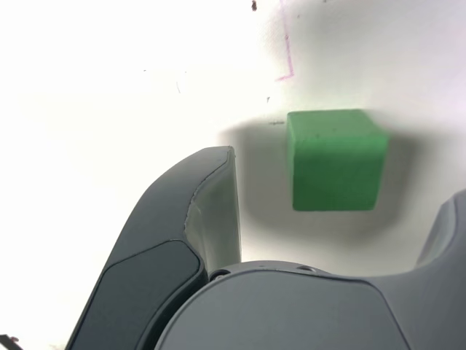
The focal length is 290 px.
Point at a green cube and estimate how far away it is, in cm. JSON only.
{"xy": [335, 158], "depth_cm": 12.6}
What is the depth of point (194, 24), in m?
0.143
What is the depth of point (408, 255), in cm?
20.0
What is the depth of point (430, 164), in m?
0.165
